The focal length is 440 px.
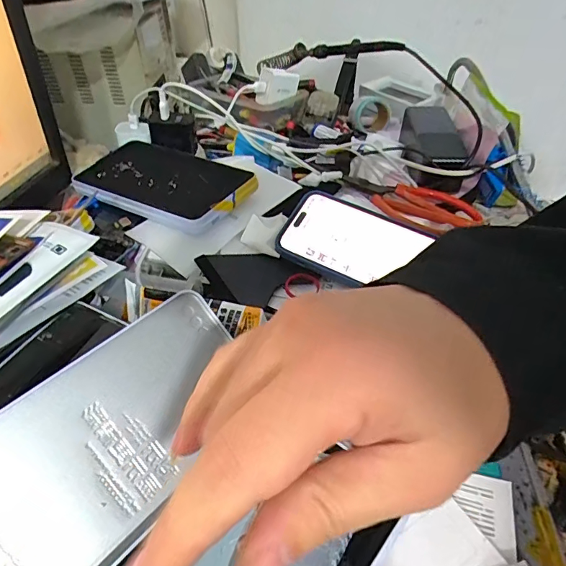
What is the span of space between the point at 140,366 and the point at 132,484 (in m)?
0.068

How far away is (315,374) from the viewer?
0.117m

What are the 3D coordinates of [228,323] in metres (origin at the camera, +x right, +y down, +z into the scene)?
(-0.041, 0.031, 0.338)

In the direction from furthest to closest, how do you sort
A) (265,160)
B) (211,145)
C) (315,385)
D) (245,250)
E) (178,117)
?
(211,145)
(265,160)
(178,117)
(245,250)
(315,385)

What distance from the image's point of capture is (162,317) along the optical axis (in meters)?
0.293

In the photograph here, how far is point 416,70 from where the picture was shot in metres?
0.697

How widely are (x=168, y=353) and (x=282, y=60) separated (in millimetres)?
597

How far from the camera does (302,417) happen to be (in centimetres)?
11.4

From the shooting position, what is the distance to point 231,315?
13.35 inches

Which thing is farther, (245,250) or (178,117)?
(178,117)

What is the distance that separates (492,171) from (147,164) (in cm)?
38.0

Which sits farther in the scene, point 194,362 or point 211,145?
point 211,145

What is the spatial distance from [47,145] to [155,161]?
4.29 inches

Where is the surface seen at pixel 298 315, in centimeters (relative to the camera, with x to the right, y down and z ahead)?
(0.5, 1.0, 13.8)

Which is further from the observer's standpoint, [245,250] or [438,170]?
[438,170]

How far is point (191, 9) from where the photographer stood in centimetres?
77.9

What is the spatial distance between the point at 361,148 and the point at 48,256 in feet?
1.180

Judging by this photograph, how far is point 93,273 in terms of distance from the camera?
34.9 cm

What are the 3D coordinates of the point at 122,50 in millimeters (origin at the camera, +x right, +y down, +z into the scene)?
(-198, -287, 548)

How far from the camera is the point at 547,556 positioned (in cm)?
25.9

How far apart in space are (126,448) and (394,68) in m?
0.686

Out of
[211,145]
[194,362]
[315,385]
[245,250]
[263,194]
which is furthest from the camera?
[211,145]

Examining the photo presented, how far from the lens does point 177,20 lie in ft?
2.691
